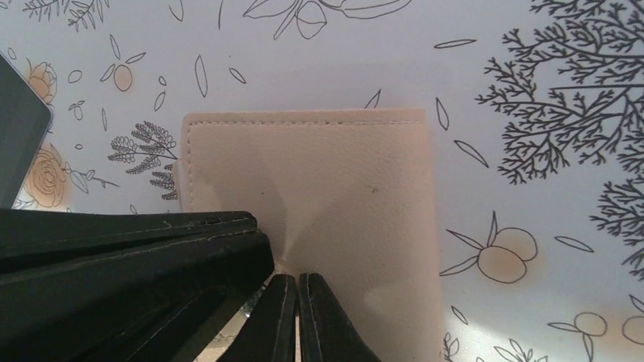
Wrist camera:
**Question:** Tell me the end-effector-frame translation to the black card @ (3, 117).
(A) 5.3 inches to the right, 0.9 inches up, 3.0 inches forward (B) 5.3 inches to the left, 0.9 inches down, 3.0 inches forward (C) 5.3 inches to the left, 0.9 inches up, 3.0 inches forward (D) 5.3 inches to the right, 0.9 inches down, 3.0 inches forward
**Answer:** (C) 5.3 inches to the left, 0.9 inches up, 3.0 inches forward

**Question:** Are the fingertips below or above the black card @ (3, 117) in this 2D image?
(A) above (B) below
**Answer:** (B) below

